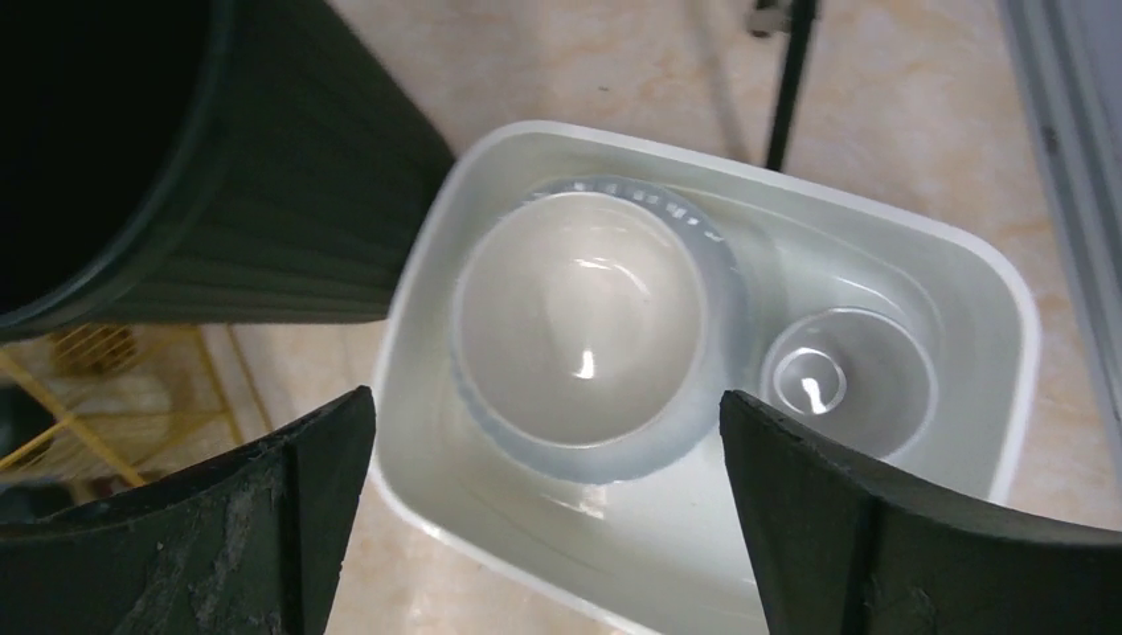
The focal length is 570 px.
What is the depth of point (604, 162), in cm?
38.2
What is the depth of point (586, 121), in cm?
44.5
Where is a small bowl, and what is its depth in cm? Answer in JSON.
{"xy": [601, 311], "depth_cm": 41.7}
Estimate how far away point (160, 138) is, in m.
0.383
